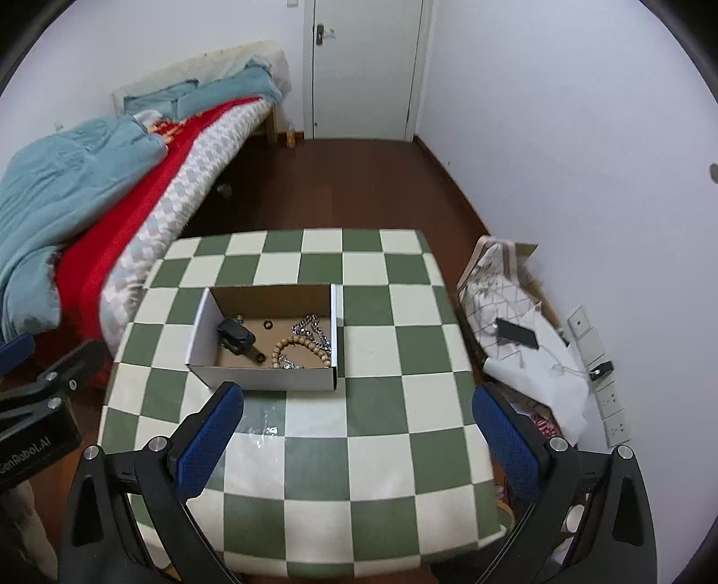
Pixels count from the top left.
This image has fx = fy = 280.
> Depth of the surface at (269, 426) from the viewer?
0.30 metres.
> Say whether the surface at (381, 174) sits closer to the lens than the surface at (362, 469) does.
No.
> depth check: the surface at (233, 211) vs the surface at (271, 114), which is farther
The surface at (271, 114).
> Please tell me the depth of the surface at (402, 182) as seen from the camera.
1.57 metres.
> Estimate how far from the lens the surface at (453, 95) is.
1.25 metres.
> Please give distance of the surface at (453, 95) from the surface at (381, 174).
0.72 metres.
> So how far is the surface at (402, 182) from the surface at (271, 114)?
1.20 metres.
